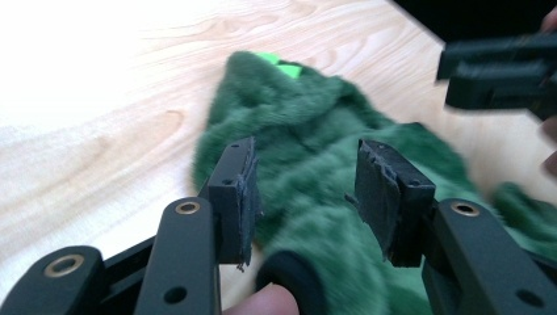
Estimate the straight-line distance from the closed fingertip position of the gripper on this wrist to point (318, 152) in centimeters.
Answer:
6.4

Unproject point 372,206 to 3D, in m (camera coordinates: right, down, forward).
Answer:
(0.031, 0.016, 0.092)

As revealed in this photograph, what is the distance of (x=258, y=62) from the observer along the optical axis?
170 mm

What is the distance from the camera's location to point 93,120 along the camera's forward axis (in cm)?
14.4

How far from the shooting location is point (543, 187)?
0.29 m

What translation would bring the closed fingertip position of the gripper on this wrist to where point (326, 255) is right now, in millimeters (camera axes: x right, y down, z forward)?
(10, 35, 8)

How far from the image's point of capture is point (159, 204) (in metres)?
0.13

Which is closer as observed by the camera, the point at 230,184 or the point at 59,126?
the point at 230,184

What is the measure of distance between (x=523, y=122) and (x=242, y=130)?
40.8cm

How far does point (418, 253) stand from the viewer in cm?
7.7

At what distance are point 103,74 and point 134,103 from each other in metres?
0.03

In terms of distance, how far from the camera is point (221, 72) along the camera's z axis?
0.20 metres

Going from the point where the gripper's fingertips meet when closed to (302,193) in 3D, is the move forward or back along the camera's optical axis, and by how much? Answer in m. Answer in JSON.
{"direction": "forward", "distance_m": 0.035}

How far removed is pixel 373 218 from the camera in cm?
9.1

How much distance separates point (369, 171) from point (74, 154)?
0.428ft

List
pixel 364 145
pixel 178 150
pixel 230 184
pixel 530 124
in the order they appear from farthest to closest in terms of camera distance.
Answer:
pixel 530 124 > pixel 178 150 > pixel 364 145 > pixel 230 184

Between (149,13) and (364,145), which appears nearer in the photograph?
(364,145)

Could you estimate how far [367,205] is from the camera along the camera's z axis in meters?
0.10

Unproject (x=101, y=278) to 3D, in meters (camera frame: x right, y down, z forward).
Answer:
(-0.036, 0.025, 0.058)

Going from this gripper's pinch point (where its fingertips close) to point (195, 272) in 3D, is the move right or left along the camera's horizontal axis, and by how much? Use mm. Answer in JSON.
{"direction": "left", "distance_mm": 26}

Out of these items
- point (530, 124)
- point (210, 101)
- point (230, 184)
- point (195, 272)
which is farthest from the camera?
point (530, 124)

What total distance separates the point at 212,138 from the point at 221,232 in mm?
76

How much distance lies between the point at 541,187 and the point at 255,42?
315mm

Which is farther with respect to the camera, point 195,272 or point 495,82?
point 495,82

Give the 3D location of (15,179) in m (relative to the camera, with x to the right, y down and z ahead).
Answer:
(-0.108, 0.009, 0.116)

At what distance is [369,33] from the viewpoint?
1.119ft

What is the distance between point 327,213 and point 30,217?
12.4 cm
